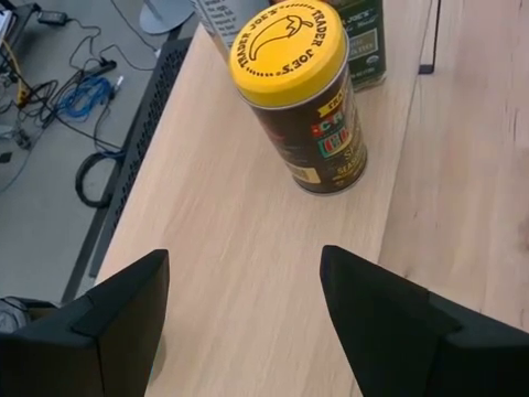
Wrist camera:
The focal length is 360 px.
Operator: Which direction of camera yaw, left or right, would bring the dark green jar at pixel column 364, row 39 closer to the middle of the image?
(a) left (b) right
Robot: b
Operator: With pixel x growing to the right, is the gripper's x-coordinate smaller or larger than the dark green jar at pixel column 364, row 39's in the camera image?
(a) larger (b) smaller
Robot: b
